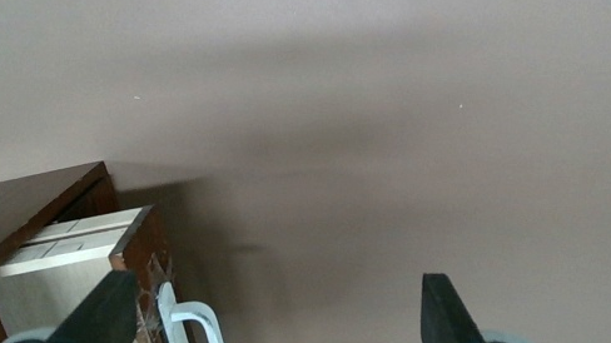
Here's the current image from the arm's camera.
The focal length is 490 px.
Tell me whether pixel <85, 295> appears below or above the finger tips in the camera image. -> below
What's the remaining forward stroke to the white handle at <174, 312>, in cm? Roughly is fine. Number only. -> 19
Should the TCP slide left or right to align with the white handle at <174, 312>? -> left
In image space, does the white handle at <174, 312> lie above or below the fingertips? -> below
